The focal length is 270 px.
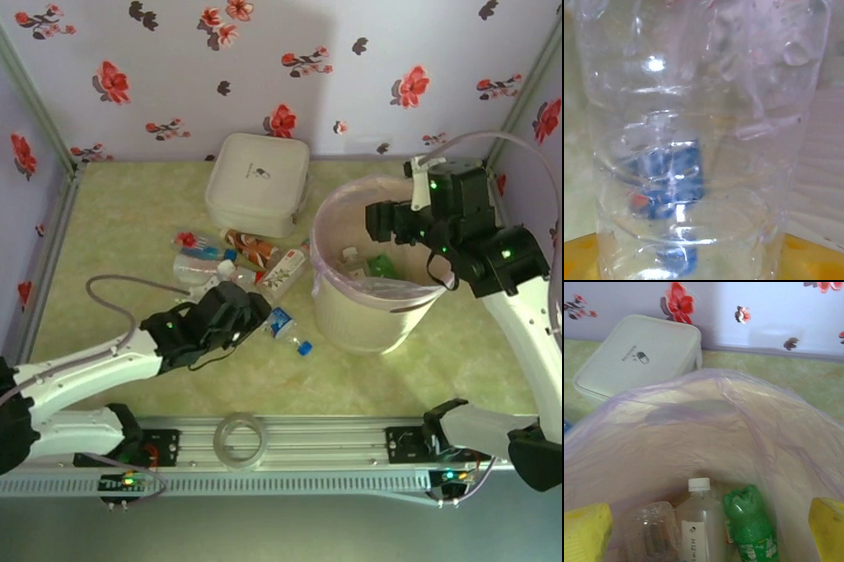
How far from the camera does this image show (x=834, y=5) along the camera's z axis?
0.401 m

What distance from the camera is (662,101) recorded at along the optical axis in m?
0.195

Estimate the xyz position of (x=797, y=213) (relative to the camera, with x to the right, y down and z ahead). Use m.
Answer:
(0.066, 0.052, 0.194)

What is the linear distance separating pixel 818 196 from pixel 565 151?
0.556ft

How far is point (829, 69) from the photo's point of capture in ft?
1.387

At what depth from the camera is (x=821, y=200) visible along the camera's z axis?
7.34 inches

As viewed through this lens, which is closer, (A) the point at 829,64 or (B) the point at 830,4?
(B) the point at 830,4

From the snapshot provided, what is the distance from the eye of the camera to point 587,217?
0.579ft

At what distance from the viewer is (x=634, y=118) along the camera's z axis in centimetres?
18.7

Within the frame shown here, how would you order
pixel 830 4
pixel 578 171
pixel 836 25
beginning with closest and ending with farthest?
pixel 578 171, pixel 830 4, pixel 836 25

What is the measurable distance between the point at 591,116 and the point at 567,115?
16mm

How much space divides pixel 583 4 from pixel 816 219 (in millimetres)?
201

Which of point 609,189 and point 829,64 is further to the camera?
point 829,64

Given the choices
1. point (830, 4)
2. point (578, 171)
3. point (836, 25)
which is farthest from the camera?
point (836, 25)

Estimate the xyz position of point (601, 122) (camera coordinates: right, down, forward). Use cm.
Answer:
(-6.9, -1.2, 17.8)

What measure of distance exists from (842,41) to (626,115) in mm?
397

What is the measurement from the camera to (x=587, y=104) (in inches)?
6.65

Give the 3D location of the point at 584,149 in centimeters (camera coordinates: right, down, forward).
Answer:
(-7.8, 0.6, 17.1)

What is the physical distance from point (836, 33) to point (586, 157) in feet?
1.348

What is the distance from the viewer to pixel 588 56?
17.0cm

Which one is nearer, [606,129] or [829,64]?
[606,129]

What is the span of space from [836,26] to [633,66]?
35.8cm

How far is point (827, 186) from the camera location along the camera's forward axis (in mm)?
189
